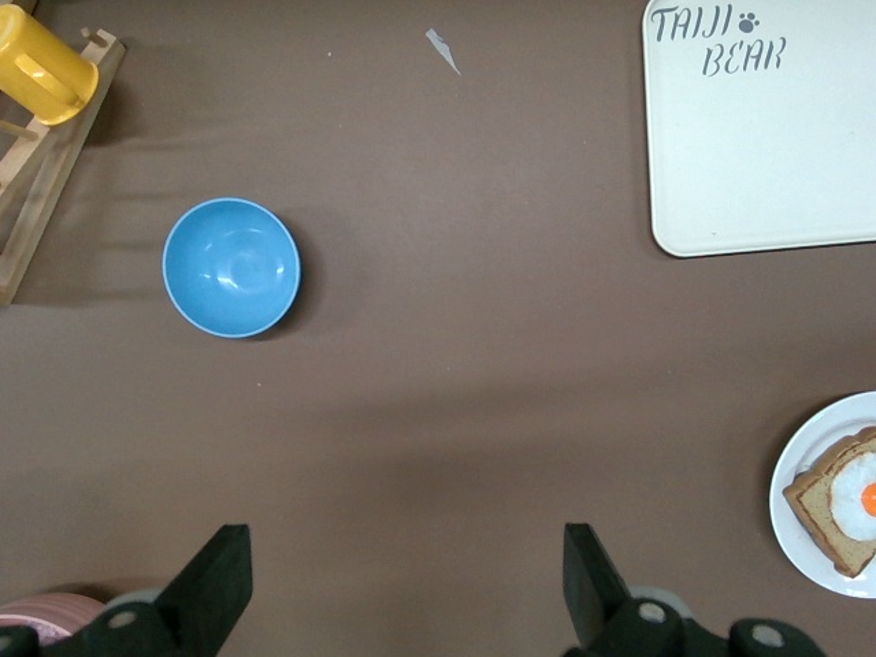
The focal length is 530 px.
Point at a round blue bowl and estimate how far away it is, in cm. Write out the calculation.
Location: (233, 263)
Edges: (232, 197), (232, 337)
Span in the image = 337 - 197 = 140 px
Actual span: about 13.6 cm
Distance from the camera = focal length * actual span / span in the image = 530 * 13.6 / 140 = 51.5 cm
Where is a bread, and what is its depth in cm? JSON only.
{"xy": [808, 496], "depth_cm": 53.5}
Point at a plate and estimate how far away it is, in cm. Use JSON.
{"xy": [843, 418], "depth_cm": 54.7}
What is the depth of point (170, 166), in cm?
54.9
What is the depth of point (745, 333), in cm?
55.5
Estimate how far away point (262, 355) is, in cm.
56.8
